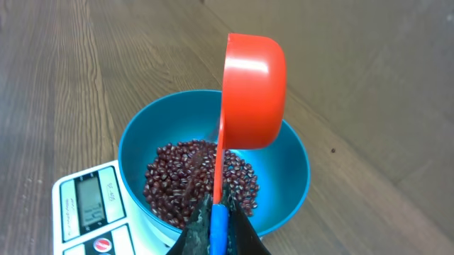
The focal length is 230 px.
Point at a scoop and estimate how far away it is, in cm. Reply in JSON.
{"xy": [252, 105], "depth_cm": 10.0}
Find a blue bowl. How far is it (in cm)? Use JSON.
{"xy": [179, 117], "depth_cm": 26.7}
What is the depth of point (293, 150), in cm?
23.3
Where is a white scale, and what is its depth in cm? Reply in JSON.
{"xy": [103, 227], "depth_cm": 21.8}
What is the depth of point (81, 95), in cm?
37.3
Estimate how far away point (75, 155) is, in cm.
29.1
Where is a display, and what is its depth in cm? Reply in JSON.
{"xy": [90, 206], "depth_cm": 23.1}
